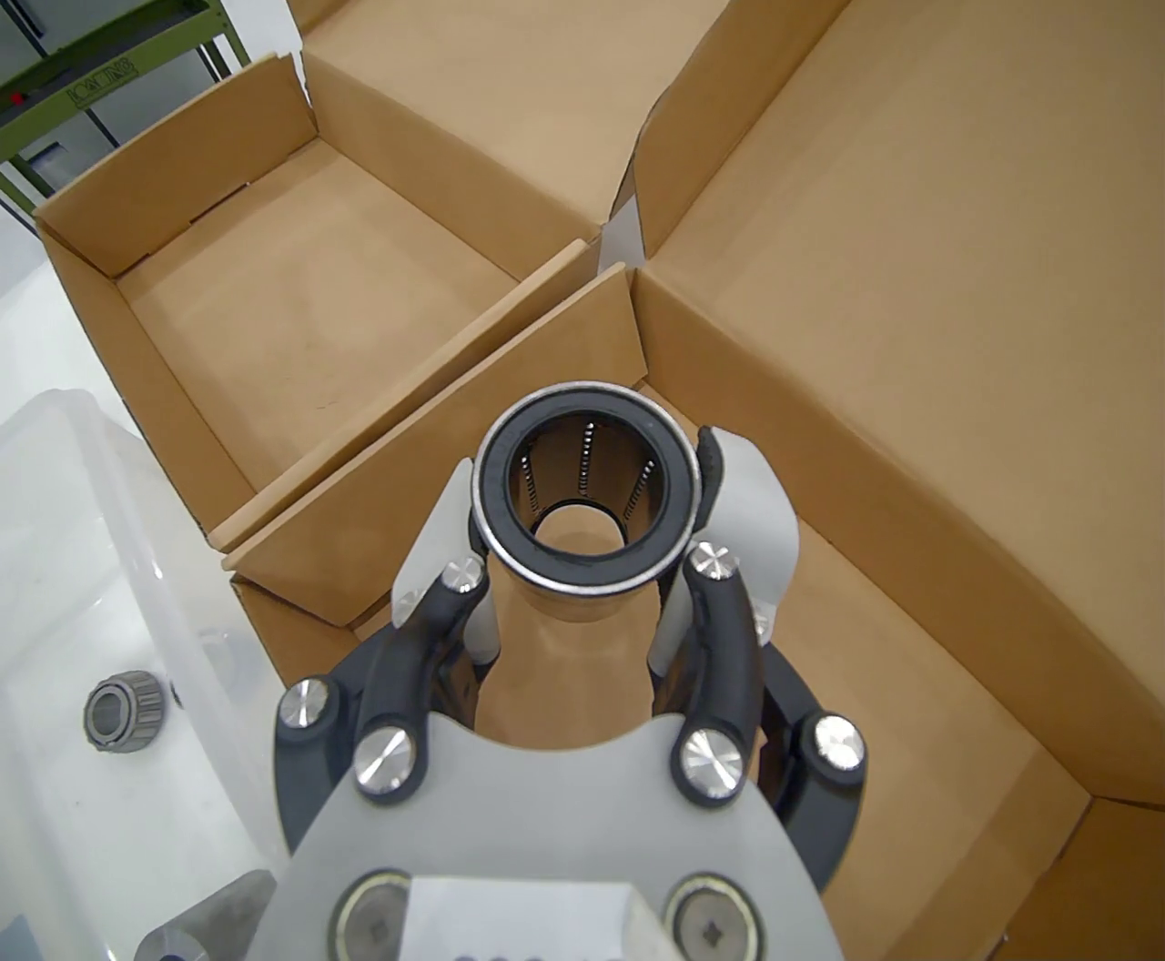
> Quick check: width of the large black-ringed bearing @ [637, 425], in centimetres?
Around 5 cm, I'd say.
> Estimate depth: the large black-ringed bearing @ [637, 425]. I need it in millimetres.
It's 103 mm away.
